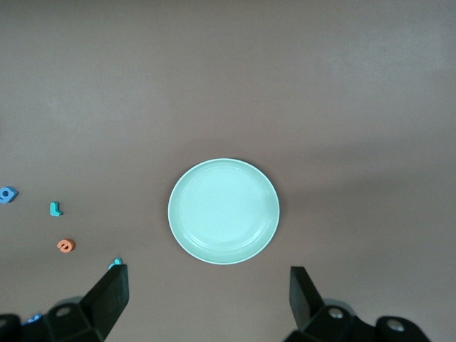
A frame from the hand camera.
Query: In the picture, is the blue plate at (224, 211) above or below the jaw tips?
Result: Above.
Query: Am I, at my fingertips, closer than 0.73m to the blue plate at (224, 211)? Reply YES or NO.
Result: YES.
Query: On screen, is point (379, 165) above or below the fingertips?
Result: Above.
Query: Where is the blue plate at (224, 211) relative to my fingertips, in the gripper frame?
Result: Right 0.004m, down 0.054m, forward 0.344m.
